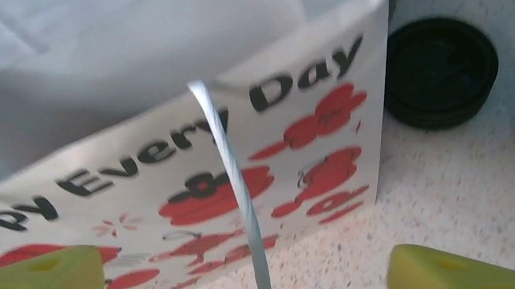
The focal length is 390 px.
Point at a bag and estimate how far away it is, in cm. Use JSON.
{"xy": [140, 190], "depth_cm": 15.1}
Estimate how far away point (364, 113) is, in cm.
17.5
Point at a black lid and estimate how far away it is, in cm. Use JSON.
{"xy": [442, 62], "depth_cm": 33.0}
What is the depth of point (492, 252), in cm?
29.9
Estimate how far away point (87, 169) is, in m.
0.128
